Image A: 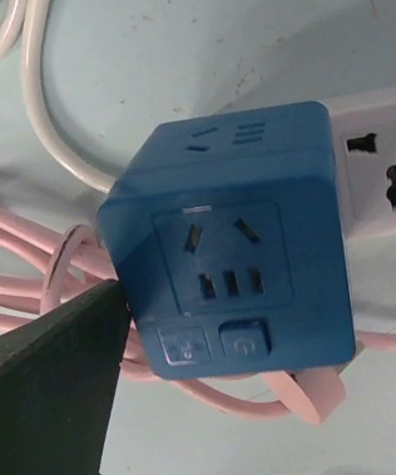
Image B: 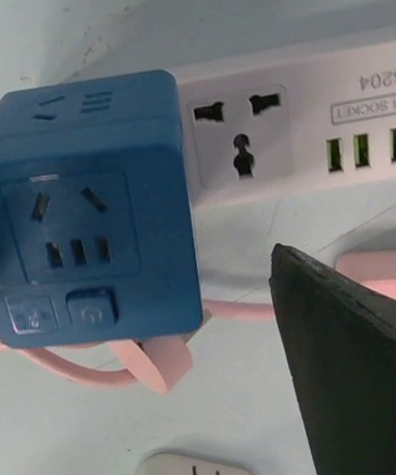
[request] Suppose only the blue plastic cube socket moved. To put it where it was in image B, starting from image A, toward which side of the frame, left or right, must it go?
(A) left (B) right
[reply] A
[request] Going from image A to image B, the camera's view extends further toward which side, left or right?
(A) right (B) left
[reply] A
